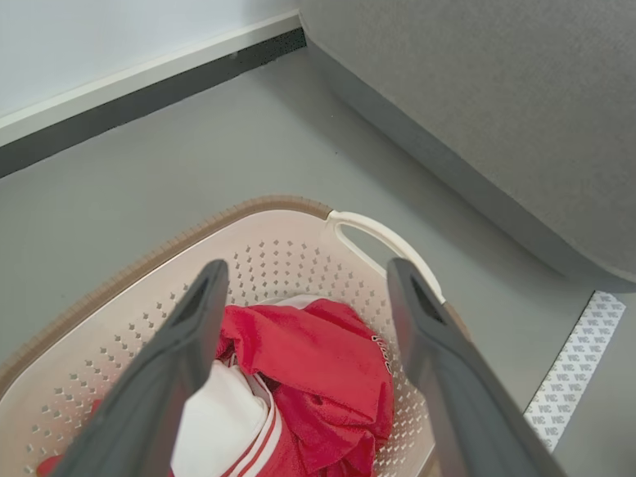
I want to know how far point 366,158 is from the camera. Tell me briefly.

21.9 inches or so.

Find the depth of point 47,29. Tell me briefly.

Around 15.6 inches.

How far away does point 618,261 sit from the point where this was shot? Tell me briefly.

Depth: 14.6 inches.

